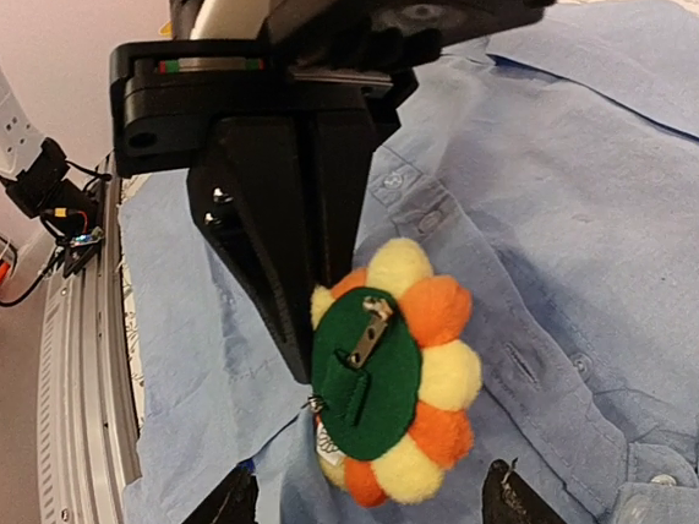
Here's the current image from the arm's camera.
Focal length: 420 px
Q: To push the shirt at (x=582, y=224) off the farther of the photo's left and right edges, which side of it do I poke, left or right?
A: Right
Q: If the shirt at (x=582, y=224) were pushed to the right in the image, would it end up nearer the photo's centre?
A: No
